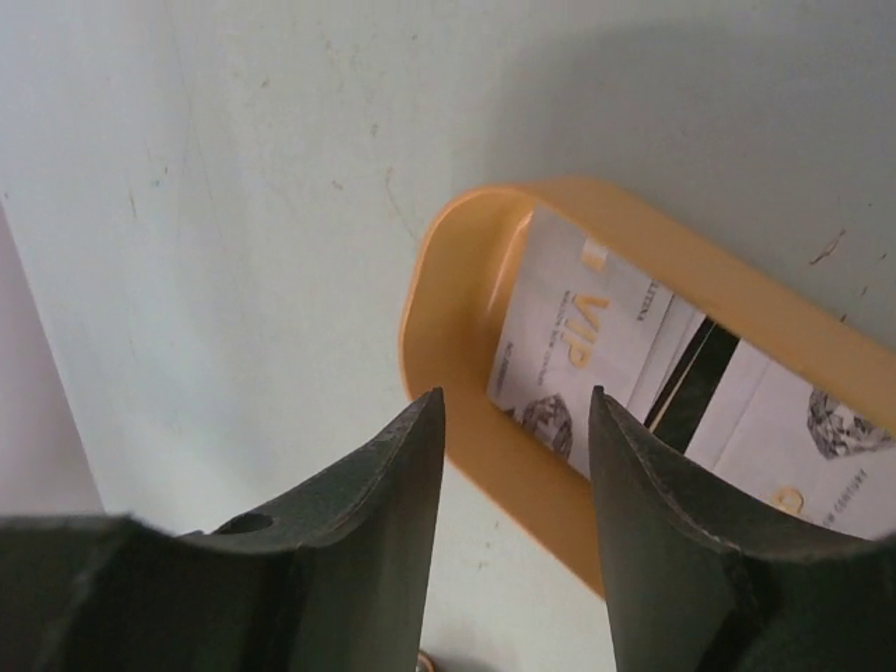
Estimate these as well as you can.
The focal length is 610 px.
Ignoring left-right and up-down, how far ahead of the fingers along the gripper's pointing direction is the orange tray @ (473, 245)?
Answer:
~66mm.
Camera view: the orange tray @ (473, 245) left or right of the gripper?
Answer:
Left.
